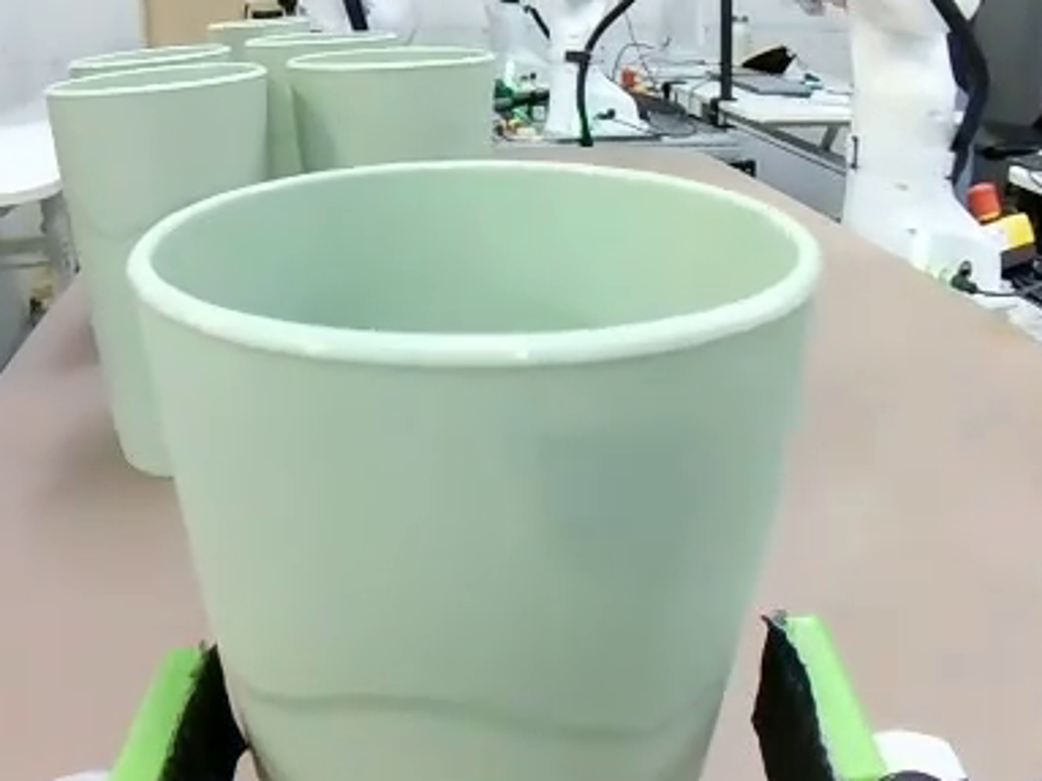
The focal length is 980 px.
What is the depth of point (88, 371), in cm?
51.4
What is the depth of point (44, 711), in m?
0.265
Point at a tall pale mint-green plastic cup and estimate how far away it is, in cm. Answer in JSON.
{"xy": [482, 472], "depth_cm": 9.1}
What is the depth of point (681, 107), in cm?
239.7
